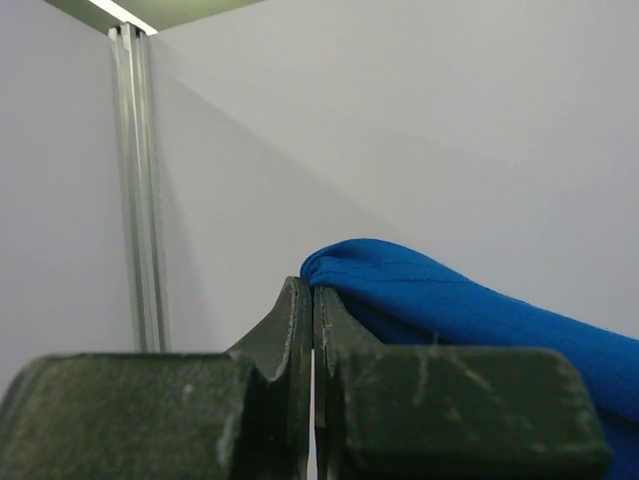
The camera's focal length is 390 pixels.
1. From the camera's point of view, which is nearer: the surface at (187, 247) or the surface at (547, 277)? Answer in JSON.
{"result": "surface at (547, 277)"}
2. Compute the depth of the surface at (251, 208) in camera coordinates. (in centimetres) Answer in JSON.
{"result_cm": 43.7}
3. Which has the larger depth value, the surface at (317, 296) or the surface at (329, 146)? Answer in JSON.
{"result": "surface at (329, 146)"}
